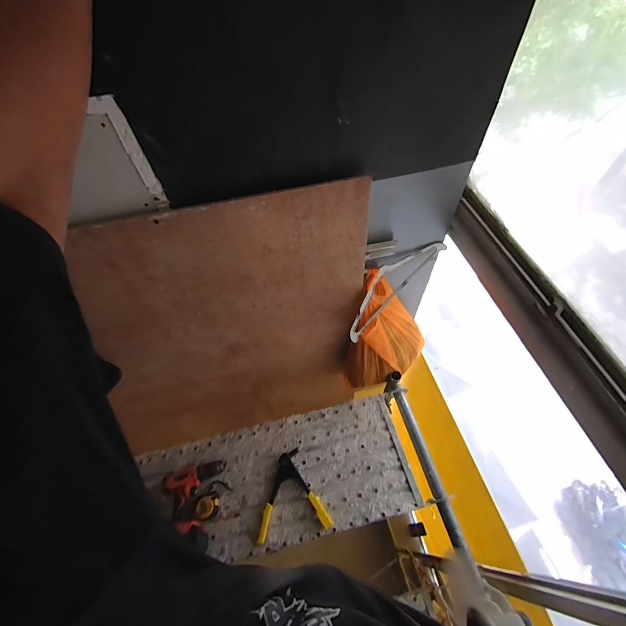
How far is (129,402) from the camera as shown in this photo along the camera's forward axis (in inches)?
49.08

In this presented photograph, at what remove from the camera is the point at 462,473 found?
1.34m

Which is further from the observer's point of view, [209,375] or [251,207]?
[209,375]

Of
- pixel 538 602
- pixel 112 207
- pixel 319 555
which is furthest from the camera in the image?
pixel 319 555

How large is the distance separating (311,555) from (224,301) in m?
2.32

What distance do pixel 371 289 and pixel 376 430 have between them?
50.9cm

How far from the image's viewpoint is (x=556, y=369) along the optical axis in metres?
0.71

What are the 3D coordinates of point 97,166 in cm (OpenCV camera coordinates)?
(-38.3, -26.1, 56.6)

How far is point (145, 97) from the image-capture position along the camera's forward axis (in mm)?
529

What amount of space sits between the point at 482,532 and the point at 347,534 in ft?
4.73

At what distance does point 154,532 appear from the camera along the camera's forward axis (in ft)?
0.84

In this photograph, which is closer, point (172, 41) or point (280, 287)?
point (172, 41)

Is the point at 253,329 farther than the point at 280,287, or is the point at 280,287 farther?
the point at 253,329

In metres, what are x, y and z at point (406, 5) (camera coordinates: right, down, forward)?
(0.151, -0.494, 0.510)

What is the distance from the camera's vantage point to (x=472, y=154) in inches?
29.77

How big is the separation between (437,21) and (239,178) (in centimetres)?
44.9

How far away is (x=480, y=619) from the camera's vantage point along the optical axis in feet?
2.22

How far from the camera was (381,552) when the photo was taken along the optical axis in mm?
2194

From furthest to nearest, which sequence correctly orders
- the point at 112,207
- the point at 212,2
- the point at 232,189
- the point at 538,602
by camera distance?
the point at 538,602, the point at 232,189, the point at 112,207, the point at 212,2

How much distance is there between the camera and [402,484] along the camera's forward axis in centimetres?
103.2

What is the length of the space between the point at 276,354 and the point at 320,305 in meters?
0.32

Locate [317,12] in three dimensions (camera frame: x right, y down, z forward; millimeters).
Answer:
(7, -482, 510)

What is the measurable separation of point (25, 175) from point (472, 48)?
2.431 ft
